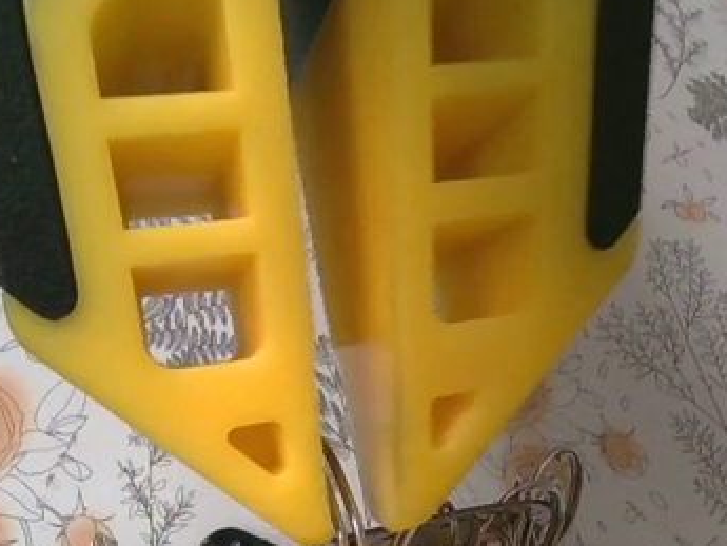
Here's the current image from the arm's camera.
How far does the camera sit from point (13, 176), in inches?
2.7 in
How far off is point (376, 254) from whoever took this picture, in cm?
8.4 cm
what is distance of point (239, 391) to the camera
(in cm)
7.7 cm
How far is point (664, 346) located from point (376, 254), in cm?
29.8 cm
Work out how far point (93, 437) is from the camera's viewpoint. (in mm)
278 mm
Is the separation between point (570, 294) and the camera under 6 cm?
no
